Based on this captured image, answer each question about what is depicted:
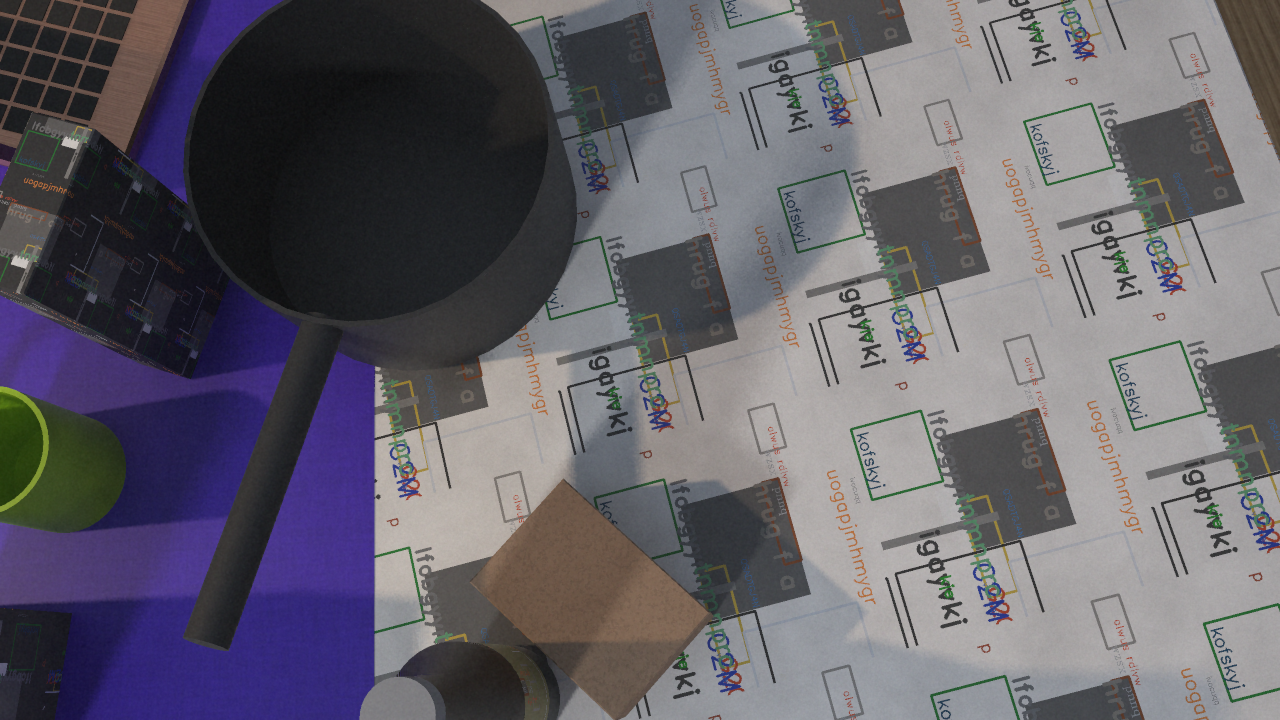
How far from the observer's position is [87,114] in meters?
0.813

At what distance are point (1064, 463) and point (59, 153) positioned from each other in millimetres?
551

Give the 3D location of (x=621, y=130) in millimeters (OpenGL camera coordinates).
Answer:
(-11, 142, -795)

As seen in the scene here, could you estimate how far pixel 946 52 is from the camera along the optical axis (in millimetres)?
789

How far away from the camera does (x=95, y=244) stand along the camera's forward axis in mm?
645

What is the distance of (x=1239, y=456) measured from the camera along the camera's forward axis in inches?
28.31

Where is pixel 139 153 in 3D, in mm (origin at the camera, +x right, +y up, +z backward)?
(-318, 131, -818)

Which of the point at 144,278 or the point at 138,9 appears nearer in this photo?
the point at 144,278

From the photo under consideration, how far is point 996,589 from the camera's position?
714 mm

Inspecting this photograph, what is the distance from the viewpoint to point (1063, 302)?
29.42 inches

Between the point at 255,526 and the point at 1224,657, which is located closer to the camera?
the point at 255,526

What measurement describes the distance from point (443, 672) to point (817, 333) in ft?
1.027

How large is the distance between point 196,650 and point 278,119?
0.316 meters

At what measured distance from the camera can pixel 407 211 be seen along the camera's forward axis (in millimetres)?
789

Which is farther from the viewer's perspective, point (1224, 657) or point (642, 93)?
point (642, 93)

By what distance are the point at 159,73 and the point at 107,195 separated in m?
0.205

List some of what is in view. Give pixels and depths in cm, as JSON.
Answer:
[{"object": "box", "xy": [105, 248], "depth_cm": 65.4}]

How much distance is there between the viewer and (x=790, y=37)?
0.799 m
